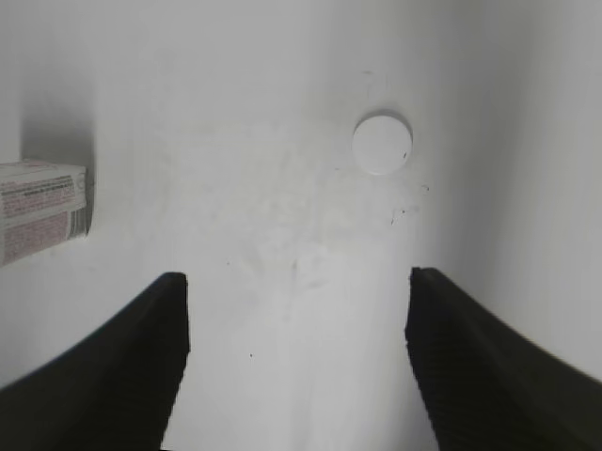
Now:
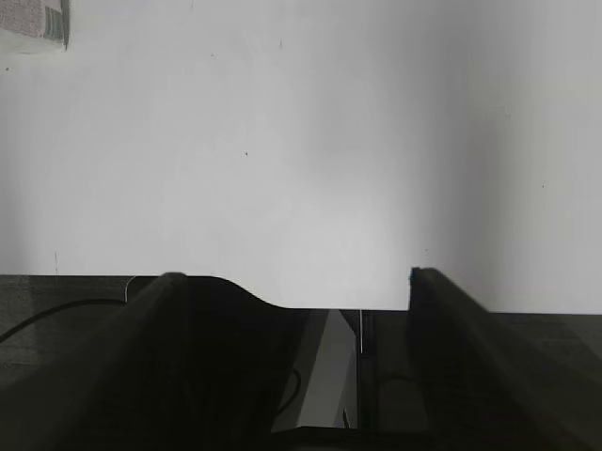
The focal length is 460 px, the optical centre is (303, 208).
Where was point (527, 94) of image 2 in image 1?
hidden
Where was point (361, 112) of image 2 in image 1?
[364, 337]
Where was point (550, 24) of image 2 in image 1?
[549, 295]
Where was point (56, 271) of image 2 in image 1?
hidden
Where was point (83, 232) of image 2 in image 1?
hidden
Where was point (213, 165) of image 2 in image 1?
[219, 359]
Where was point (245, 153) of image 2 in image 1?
[251, 354]
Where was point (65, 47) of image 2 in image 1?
[86, 234]
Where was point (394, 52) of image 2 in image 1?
[400, 291]
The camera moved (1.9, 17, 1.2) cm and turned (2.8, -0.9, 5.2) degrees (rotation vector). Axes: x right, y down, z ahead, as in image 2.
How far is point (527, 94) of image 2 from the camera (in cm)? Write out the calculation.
In image 1: hidden, so can't triangulate
Depth by eye: about 29.5 cm
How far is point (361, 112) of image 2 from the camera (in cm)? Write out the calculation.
In image 1: (364, 337)
Lens distortion: small
With the camera's turn undone = (364, 337) rotated by (-2.8, 0.9, -5.2) degrees = (385, 355)
Shift in y = 355 - 112 = 243 px
Pixels from centre = 355 - 208 = 147 px
Depth = (focal length * move down - pixels from centre * move ahead) / shift = (460 * 17 - 147 * 1.2) / 243 = (7820 - 176.4) / 243 = 7643.6 / 243 = 31.5 cm
